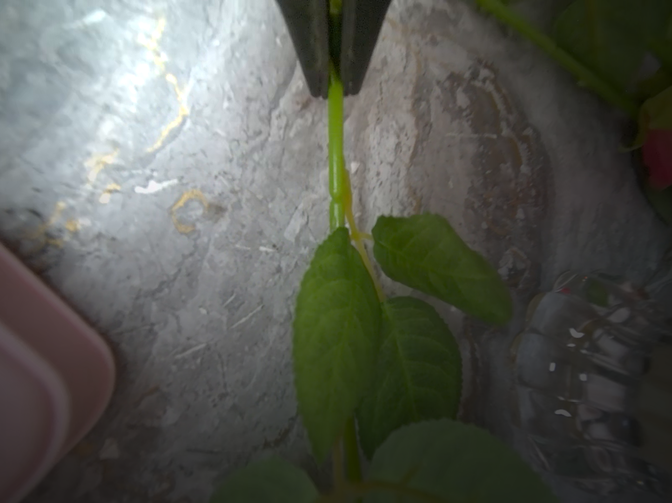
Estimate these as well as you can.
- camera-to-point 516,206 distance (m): 0.128
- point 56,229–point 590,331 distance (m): 0.188
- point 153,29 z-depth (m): 0.095
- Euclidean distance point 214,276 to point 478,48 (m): 0.144
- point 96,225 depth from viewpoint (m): 0.090
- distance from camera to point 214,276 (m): 0.098
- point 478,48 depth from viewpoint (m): 0.125
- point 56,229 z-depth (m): 0.087
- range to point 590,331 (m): 0.108
